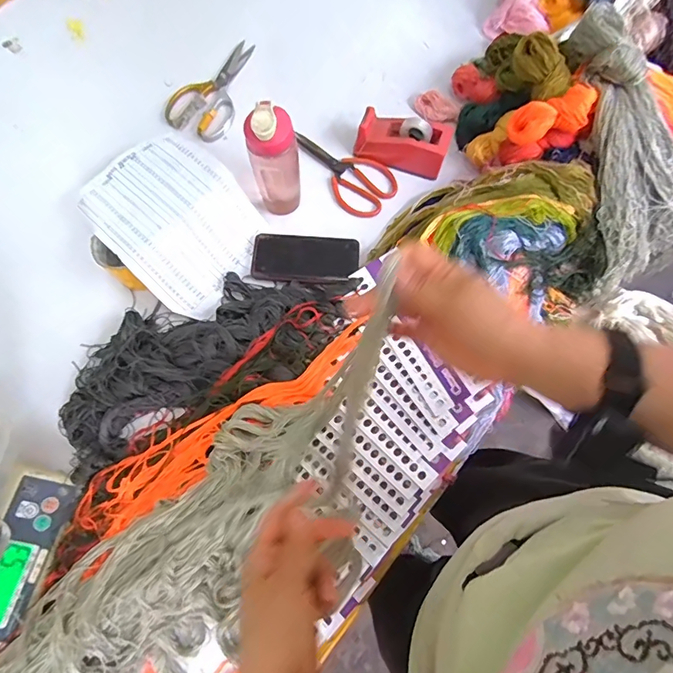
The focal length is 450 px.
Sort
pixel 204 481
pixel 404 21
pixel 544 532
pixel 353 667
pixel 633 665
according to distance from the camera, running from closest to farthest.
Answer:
1. pixel 633 665
2. pixel 544 532
3. pixel 204 481
4. pixel 404 21
5. pixel 353 667

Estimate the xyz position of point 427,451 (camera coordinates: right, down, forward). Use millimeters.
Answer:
(114, 146, 570)

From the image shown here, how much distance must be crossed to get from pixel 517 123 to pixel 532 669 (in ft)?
2.257

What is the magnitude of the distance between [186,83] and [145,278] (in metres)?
0.420

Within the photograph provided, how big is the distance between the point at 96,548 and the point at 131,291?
363mm

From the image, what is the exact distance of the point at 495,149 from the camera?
2.426 ft

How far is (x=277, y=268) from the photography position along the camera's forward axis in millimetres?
710

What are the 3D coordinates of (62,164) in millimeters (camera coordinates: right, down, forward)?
(-479, -302, 787)

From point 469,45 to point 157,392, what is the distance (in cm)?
85.8

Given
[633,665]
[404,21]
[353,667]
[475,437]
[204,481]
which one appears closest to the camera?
[633,665]

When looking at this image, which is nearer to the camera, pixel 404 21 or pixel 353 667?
pixel 404 21

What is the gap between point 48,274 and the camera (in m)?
0.723

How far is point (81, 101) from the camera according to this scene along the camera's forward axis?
81.7 cm

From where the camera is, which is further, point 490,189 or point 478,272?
point 490,189

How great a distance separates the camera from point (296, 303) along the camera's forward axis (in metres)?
0.673

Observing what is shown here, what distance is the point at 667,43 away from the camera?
2.466 ft

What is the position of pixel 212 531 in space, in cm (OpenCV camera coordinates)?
(-15.1, 23.7, 54.9)

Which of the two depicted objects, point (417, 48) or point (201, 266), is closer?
point (201, 266)

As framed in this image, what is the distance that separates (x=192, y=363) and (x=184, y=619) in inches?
12.93

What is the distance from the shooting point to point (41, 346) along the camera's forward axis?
26.84 inches

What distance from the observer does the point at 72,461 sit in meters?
0.630

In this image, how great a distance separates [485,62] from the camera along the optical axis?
2.629 feet

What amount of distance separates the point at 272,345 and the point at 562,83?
0.579 metres
